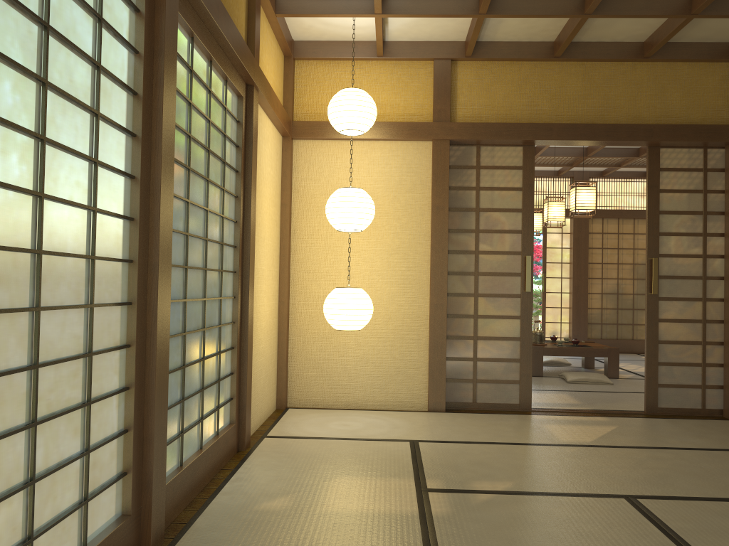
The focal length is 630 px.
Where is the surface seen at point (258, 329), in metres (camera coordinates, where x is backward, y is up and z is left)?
(-4.37, -0.39, 0.74)

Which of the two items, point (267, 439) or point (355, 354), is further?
point (355, 354)

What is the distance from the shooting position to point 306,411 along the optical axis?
499cm

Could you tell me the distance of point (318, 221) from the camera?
5.25m

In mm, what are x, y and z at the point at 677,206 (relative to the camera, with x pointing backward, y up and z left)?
(-5268, 555, -2611)

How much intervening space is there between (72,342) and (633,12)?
417cm

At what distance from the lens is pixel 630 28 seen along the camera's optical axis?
4.87 metres

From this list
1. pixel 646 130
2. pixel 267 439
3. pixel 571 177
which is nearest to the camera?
pixel 267 439

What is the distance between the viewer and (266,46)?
448cm

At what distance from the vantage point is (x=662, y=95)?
17.0ft

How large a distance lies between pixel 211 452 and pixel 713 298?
424 cm

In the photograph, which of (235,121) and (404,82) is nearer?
(235,121)

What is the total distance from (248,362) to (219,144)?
1.32 m

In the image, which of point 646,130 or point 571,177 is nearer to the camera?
point 646,130

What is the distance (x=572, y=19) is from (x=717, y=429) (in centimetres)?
320

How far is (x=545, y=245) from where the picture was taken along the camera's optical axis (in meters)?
10.6

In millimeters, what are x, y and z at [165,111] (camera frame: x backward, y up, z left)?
(-2373, 609, 748)

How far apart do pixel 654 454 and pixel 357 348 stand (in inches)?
91.6

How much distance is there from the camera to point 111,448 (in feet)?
6.96

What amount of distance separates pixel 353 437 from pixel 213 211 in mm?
1818

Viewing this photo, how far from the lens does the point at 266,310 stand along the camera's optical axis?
15.3 feet

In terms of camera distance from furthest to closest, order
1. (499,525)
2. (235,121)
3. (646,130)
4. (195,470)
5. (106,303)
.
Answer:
(646,130), (235,121), (195,470), (499,525), (106,303)

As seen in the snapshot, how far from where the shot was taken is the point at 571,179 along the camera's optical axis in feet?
34.4
